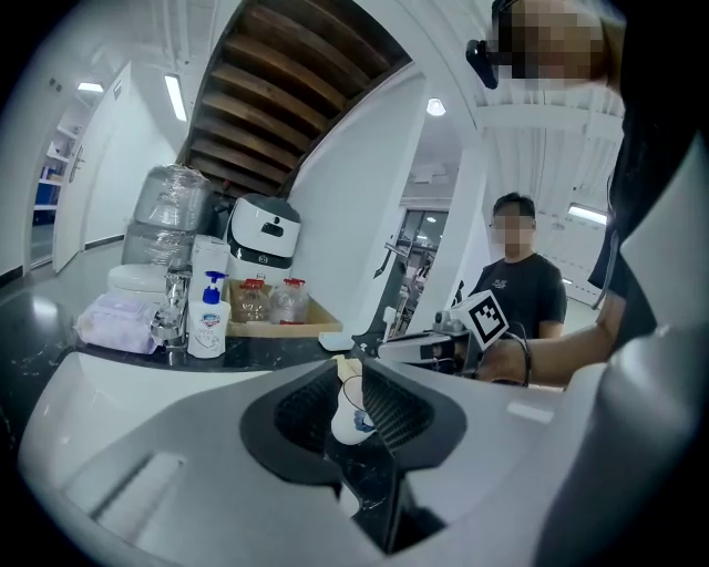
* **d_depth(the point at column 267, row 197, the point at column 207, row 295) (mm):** 862
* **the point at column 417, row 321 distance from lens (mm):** 1489
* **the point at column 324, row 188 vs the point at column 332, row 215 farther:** point at column 324, row 188
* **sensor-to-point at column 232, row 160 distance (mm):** 1371
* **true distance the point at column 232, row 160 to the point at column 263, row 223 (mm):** 1214
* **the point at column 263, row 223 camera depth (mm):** 1074
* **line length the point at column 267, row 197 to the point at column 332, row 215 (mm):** 522
